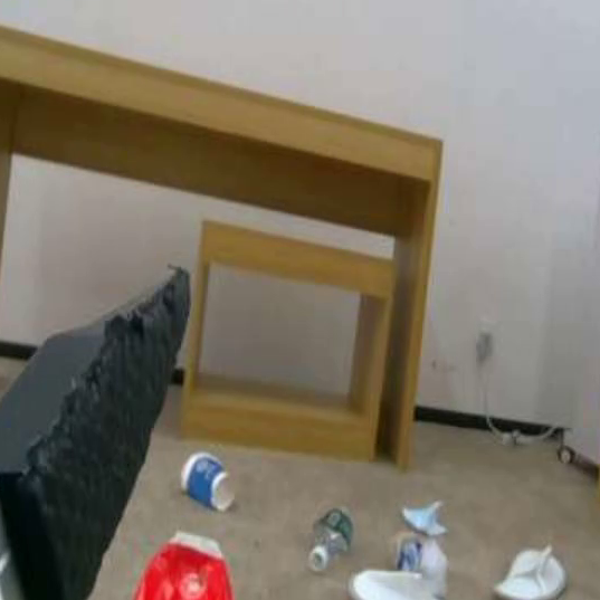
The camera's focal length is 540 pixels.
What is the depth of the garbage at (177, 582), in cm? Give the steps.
Physical size ≈ 13.7 cm
Opposite edges: (139, 580), (231, 586)
Apparent size = √((231 - 139)² + (586 - 580)²) = 92 px
Distance = focal length × physical size / apparent size = 540 × 13.7 / 92 = 80.4 cm
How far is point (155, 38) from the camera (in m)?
2.147
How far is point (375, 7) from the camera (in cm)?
233.4
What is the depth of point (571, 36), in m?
2.543
